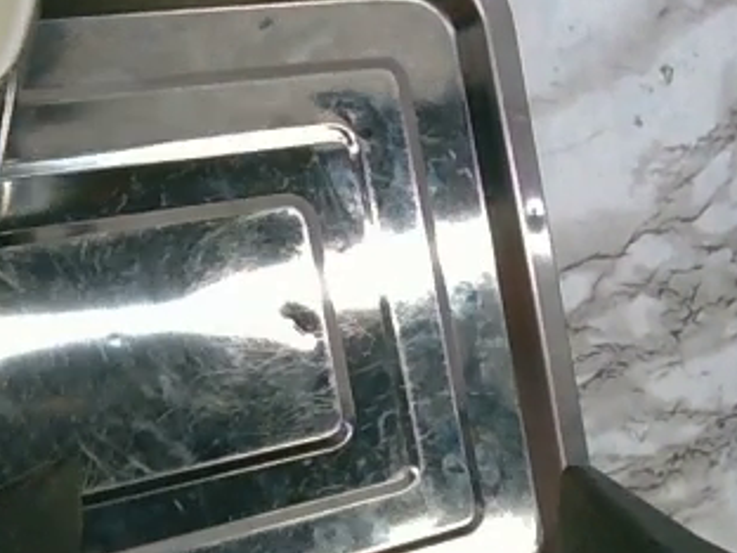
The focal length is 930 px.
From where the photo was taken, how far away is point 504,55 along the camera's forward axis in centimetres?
34.8

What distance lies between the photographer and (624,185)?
376 millimetres

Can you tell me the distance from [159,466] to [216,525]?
0.028 metres

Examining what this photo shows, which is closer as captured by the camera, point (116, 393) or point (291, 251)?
point (116, 393)

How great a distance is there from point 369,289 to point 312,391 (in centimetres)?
4.2

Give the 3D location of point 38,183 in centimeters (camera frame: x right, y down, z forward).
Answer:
(-10.5, -2.9, 29.6)

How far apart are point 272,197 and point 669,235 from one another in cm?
16.7

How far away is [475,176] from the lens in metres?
0.351

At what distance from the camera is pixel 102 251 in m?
0.300

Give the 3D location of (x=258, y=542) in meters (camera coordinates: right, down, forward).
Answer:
(-0.038, 0.091, 0.309)

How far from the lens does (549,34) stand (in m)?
0.370

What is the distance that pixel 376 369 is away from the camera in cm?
33.0

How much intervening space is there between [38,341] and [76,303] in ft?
0.055

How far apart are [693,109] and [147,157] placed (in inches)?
8.85

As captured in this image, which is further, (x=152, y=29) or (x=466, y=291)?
(x=466, y=291)

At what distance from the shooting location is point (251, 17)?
32.6cm

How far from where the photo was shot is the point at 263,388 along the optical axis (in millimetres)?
315

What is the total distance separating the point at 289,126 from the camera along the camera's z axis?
0.327 metres

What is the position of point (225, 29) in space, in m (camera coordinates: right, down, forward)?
(-0.049, -0.083, 0.322)

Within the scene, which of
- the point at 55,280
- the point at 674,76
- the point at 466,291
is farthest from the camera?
the point at 674,76

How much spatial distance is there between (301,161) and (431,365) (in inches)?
3.39

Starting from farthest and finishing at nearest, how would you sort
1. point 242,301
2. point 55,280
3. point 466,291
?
point 466,291 > point 242,301 > point 55,280

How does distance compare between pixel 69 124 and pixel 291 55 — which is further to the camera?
pixel 291 55
